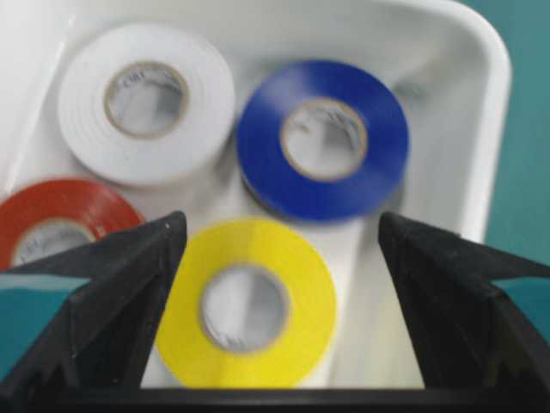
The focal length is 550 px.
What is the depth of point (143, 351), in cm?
13.4
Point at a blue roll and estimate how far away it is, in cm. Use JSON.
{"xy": [302, 197], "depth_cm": 22.6}
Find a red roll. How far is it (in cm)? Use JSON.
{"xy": [56, 215], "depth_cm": 22.4}
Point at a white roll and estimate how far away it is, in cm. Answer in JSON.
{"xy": [146, 105], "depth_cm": 24.9}
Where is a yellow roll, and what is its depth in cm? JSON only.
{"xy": [262, 243], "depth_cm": 22.2}
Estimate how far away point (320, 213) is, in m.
0.23
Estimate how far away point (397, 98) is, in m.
0.26
